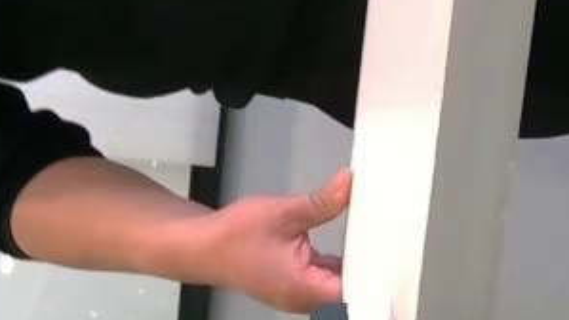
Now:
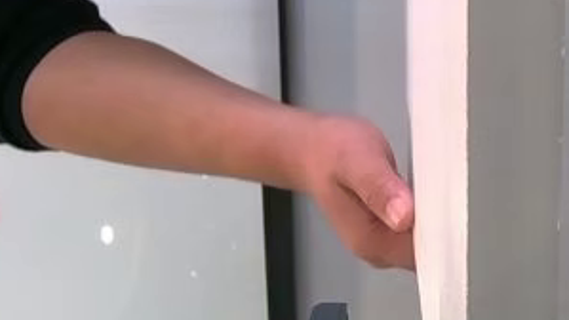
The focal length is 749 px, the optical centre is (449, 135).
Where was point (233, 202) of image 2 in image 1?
hidden
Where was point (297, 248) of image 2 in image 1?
[212, 300]
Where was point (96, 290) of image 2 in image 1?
out of view
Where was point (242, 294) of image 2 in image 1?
out of view
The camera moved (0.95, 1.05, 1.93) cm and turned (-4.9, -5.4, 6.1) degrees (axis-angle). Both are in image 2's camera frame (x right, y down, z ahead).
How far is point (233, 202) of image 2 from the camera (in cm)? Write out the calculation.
Match in image 1: hidden, so can't triangulate
Depth ≈ 139.6 cm
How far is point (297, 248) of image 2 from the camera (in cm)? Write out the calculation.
Match in image 1: (212, 300)
Lens distortion: small
With the camera's turn undone = (212, 300) rotated by (4.9, 5.4, -6.1) degrees = (305, 250)
Parallax in x = 305 - 297 = 8 px, too small to triangulate
Depth ≈ 141.8 cm
